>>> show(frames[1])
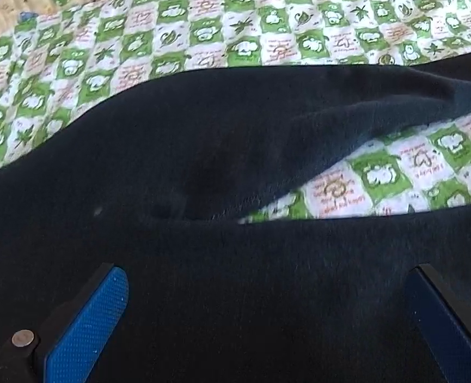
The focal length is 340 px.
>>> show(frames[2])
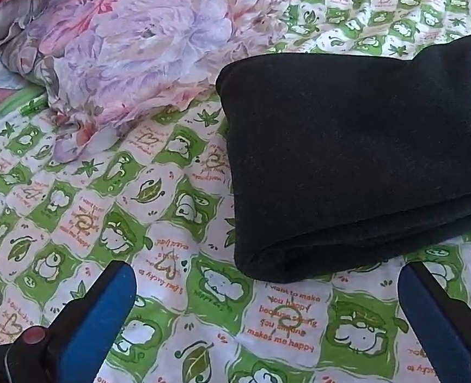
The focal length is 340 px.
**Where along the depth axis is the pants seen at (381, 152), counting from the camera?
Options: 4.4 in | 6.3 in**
6.3 in

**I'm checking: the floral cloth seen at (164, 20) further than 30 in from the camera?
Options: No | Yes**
No

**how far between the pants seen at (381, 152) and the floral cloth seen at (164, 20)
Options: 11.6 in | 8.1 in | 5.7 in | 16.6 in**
11.6 in

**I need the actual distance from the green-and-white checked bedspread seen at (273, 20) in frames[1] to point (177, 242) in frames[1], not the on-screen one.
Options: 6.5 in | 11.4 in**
11.4 in

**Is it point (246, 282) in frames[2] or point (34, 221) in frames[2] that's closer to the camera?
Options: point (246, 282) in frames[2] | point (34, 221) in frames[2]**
point (246, 282) in frames[2]

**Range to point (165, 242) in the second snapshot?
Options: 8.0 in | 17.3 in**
8.0 in

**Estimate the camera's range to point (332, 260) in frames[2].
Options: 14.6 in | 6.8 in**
6.8 in

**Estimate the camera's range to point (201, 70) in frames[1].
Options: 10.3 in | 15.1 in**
10.3 in

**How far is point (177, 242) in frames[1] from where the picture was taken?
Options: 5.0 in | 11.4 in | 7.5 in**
7.5 in

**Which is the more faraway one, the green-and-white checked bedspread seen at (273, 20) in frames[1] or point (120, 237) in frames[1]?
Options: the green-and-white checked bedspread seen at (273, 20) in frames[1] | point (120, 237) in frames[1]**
the green-and-white checked bedspread seen at (273, 20) in frames[1]

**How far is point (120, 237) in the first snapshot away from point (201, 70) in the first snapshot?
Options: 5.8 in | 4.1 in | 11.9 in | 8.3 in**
5.8 in

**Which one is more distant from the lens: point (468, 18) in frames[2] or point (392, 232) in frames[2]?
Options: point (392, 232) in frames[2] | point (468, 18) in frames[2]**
point (468, 18) in frames[2]

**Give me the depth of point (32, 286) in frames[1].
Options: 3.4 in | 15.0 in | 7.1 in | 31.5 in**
7.1 in

